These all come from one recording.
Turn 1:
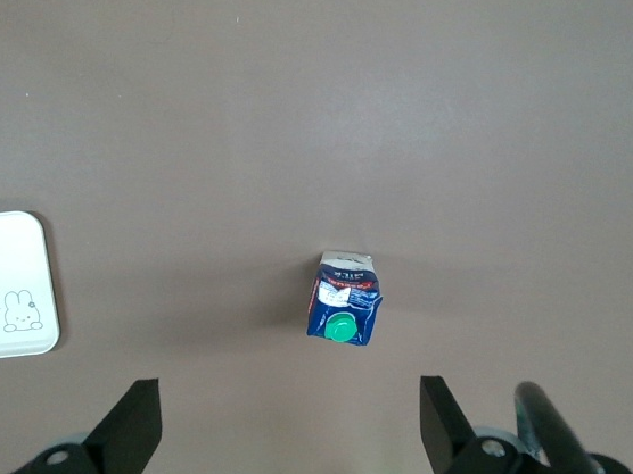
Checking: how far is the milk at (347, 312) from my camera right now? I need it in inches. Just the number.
18.3
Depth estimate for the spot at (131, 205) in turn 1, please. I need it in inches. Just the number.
25.7
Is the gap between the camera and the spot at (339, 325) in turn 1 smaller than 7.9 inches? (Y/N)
N
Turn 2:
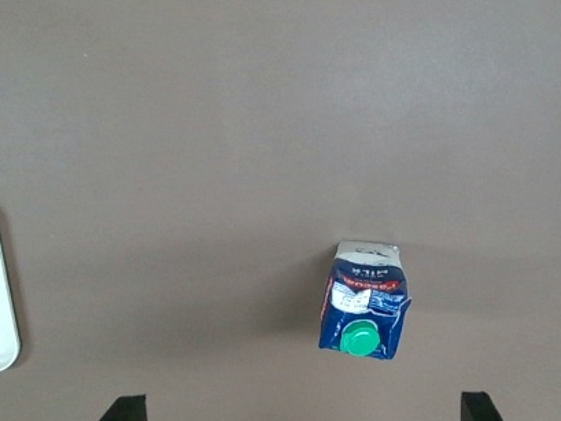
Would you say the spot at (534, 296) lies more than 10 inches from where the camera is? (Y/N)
Y
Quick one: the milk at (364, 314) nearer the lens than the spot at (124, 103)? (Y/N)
Y
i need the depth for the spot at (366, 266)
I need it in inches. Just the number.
20.6
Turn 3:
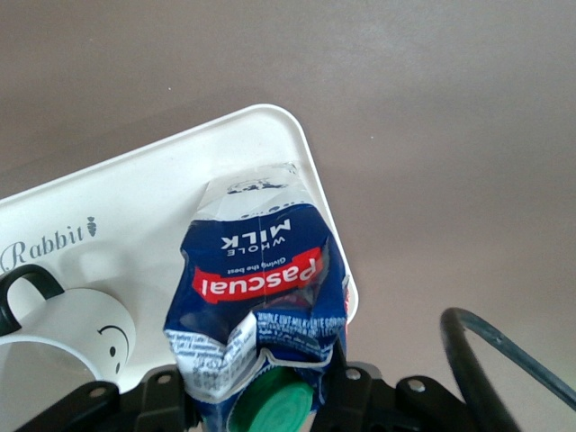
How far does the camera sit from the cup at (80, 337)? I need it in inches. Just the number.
8.9
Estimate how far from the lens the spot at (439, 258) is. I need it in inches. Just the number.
13.5
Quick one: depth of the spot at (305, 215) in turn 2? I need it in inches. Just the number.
25.4
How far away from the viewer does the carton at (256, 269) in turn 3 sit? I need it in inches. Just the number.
5.4
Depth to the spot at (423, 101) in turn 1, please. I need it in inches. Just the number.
24.7
